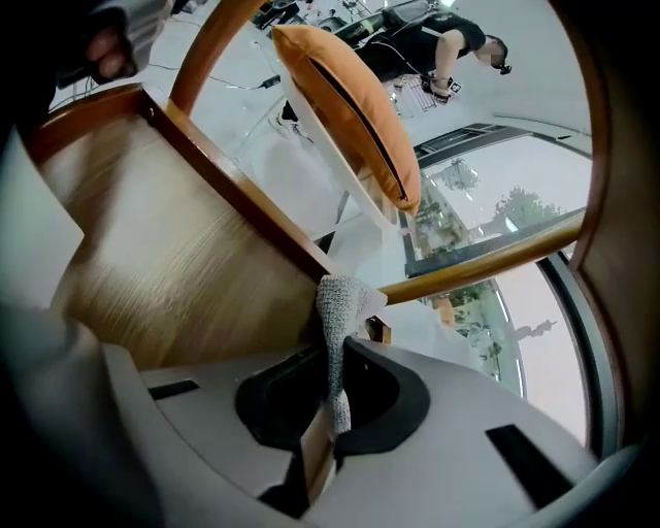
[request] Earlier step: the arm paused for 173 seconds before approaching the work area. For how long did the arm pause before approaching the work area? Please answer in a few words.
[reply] 173 seconds
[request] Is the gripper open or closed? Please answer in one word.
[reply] Closed
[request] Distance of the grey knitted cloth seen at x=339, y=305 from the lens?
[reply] Approx. 100 millimetres.
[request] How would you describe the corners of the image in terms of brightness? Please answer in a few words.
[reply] Dark, with heavy vignetting
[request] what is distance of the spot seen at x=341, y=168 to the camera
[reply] Approx. 249 millimetres.
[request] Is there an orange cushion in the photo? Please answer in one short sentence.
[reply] Yes, there is an orange cushion.
